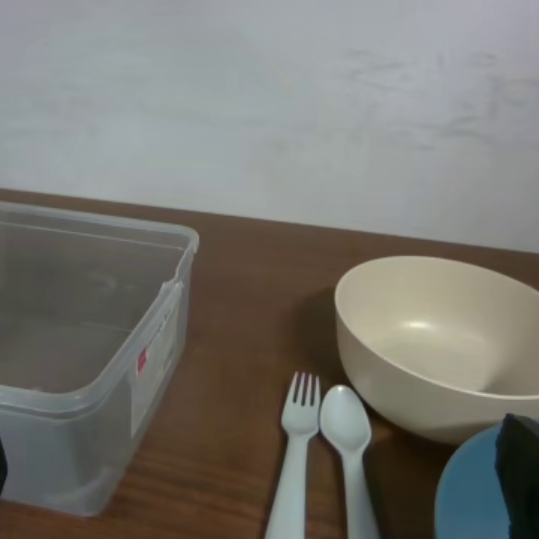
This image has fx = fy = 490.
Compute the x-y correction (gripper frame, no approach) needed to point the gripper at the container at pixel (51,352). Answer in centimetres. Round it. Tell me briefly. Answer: Go 15 centimetres left and 15 centimetres down.
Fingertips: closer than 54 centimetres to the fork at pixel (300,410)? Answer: Yes
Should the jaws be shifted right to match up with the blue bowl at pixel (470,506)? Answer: Yes
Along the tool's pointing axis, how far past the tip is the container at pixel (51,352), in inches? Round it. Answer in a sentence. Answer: For the fingertips to be even with the container at pixel (51,352), the arm must advance 10 inches.
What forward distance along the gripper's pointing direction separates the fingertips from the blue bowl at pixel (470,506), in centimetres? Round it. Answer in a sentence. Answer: The blue bowl at pixel (470,506) lies ahead of the gripper tips, along the gripper axis, by 9 centimetres.
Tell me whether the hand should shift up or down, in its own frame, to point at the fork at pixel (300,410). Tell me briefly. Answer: Move the gripper down.
